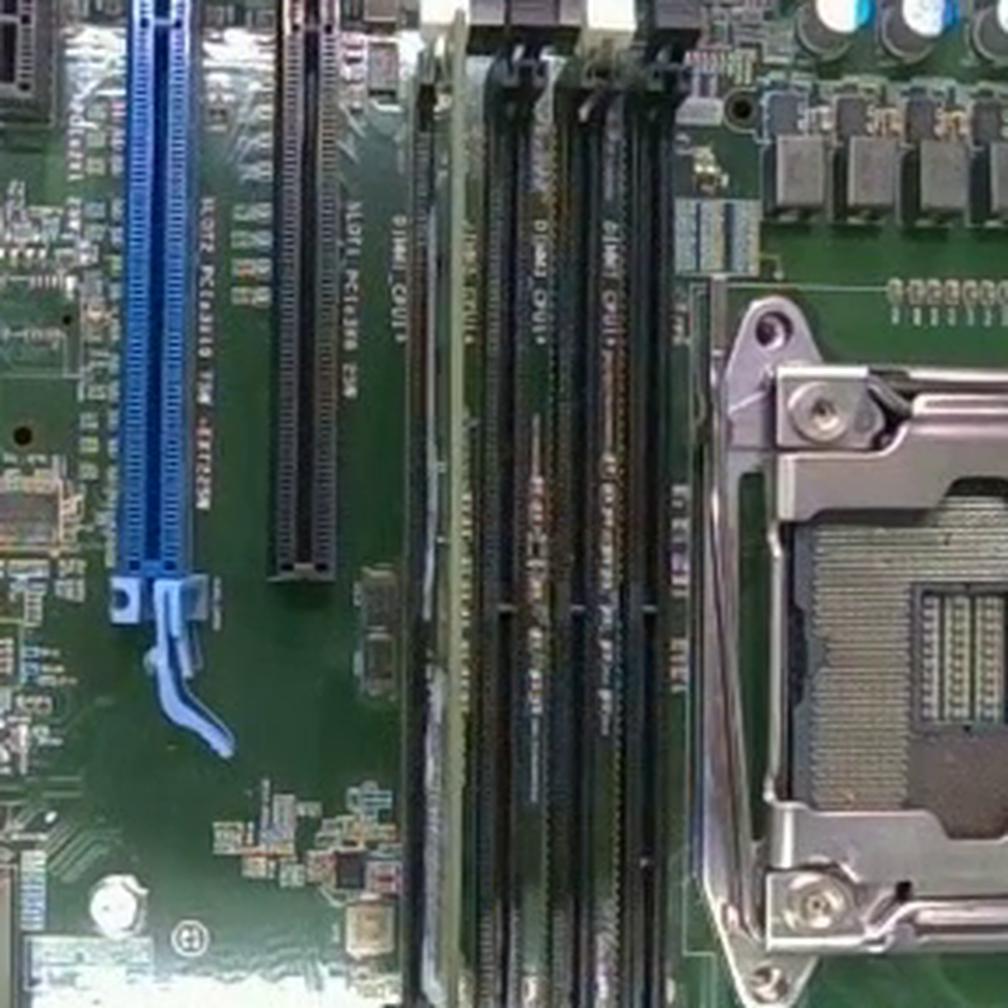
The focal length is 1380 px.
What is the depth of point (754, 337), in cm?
19.9
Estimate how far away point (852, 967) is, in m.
0.199
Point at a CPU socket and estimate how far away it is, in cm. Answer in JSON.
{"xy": [971, 694], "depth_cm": 19.8}
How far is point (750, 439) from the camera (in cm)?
19.7
